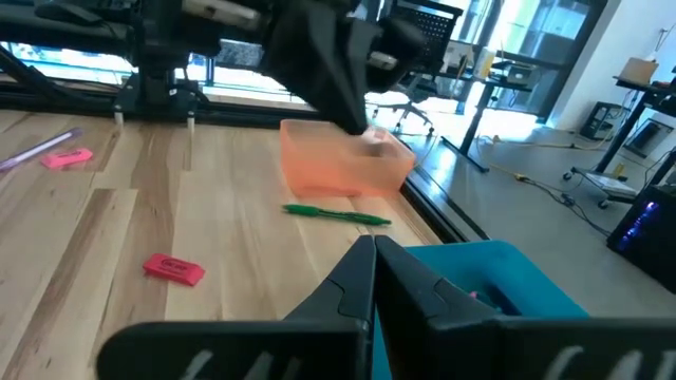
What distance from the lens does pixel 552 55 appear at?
4256 millimetres

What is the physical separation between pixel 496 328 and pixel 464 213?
8.104 feet

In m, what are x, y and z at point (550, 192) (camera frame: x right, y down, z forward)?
(1.849, 0.020, 3.035)

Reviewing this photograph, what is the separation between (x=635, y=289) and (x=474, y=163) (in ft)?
5.158

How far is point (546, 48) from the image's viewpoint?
4.190 metres

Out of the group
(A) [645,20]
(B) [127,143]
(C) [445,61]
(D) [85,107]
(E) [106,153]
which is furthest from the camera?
(A) [645,20]

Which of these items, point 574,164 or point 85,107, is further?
point 574,164

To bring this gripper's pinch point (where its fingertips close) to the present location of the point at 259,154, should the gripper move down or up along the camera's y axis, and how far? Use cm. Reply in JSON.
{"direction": "up", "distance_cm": 7.6}

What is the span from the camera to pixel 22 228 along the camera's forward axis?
31.5 cm

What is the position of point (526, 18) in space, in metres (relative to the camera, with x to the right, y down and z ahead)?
(2.135, -2.015, 3.961)

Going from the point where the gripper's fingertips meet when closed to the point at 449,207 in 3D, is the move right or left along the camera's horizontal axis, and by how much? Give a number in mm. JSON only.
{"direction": "right", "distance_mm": 726}

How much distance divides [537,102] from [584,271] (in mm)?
3207

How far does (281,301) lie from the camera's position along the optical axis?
0.308m

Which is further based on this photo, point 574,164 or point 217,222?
point 574,164

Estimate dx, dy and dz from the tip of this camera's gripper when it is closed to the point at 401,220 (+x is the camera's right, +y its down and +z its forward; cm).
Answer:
(6.9, 2.2, 36.0)

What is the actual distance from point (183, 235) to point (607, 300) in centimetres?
228.0

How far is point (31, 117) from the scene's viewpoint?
19.33 inches

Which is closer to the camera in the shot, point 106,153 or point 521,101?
point 106,153

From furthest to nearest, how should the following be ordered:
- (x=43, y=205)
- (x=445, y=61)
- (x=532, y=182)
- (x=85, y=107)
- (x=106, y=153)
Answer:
(x=532, y=182), (x=445, y=61), (x=85, y=107), (x=106, y=153), (x=43, y=205)

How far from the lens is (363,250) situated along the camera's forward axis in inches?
3.57

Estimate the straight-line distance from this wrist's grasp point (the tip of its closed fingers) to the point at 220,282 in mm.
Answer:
245

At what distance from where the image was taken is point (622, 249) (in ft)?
7.604

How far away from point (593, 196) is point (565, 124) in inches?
75.65

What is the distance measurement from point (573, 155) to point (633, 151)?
1.848ft

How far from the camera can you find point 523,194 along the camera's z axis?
286.9 centimetres

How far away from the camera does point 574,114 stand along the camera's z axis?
4.546 m

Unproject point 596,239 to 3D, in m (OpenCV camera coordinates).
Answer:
(1.825, 0.353, 2.448)
